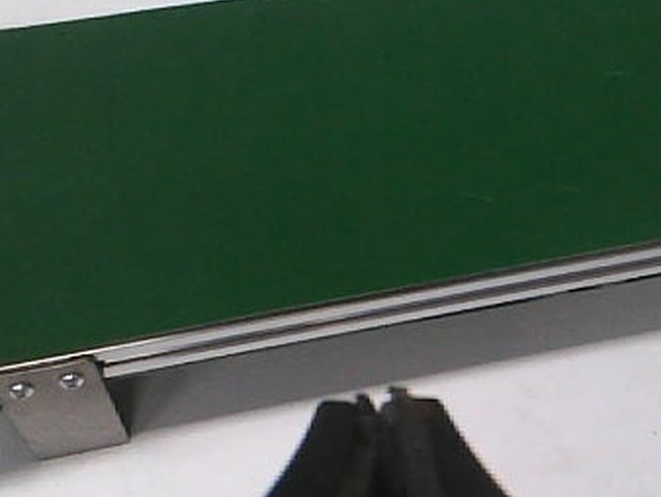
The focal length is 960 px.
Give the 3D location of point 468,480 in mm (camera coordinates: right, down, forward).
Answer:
(14, 23, 94)

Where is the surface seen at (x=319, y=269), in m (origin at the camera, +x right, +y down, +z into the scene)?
(-0.004, 0.007, 0.325)

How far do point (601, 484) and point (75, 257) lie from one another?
207 mm

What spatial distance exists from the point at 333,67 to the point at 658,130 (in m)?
0.126

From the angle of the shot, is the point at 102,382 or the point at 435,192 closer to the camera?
the point at 102,382

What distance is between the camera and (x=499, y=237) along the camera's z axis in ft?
1.086

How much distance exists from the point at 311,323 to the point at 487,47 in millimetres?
139

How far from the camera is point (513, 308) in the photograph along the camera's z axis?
0.395m

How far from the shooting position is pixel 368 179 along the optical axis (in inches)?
13.59

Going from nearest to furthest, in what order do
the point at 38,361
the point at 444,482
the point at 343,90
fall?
the point at 444,482 < the point at 38,361 < the point at 343,90

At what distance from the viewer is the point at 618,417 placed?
1.210 feet

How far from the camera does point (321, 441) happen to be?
0.105m

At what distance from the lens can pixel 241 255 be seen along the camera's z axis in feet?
1.076

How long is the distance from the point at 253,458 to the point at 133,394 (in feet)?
0.176

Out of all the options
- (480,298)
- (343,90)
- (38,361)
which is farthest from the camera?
(343,90)

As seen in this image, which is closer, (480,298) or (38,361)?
(38,361)

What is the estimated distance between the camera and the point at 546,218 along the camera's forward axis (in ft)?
1.099

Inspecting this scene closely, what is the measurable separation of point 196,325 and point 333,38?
13.7 cm

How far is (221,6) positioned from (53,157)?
95 millimetres

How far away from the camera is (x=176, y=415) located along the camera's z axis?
37.1cm

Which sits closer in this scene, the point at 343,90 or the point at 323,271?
the point at 323,271

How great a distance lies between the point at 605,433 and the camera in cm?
36.5

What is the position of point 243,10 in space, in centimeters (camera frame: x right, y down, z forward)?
(-3.5, -9.6, 39.1)
